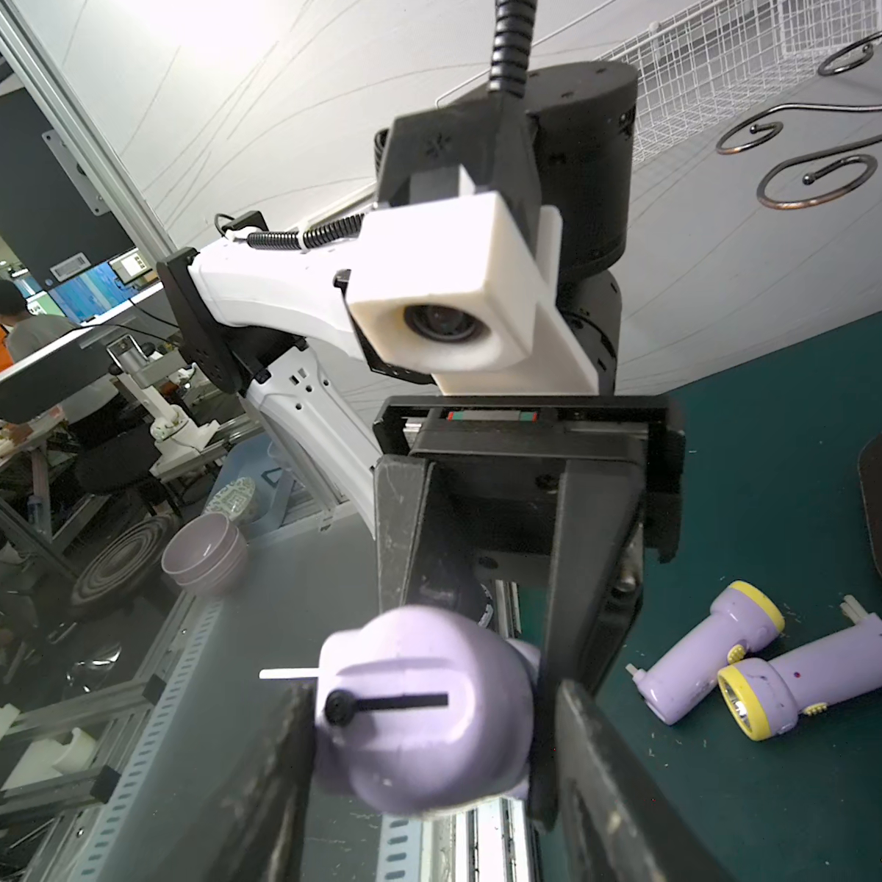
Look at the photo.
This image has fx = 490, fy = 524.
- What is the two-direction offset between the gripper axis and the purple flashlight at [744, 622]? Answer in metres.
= 0.254 to the right / 0.220 down
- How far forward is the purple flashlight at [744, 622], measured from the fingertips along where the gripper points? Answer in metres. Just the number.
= 0.232
